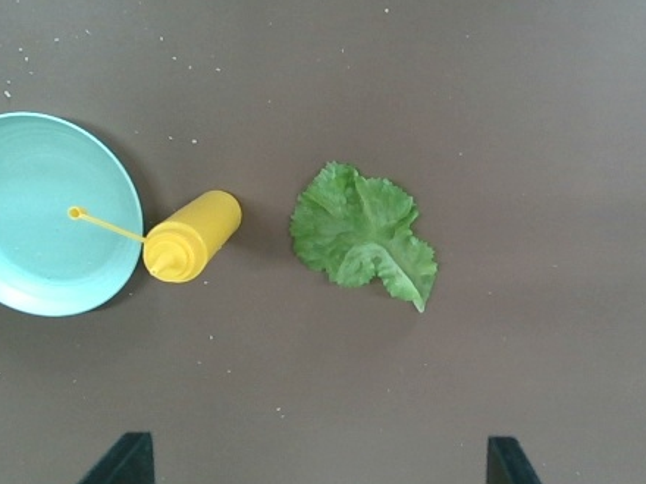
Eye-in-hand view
Poking the green lettuce leaf seen at x=351, y=219 so it drifts toward the yellow squeeze bottle seen at x=181, y=244: left or right side, as the camera sees it?
Right
Relative to the yellow squeeze bottle seen at x=181, y=244, which way, left or right in the camera view, is the gripper's sideways misalignment?
Right
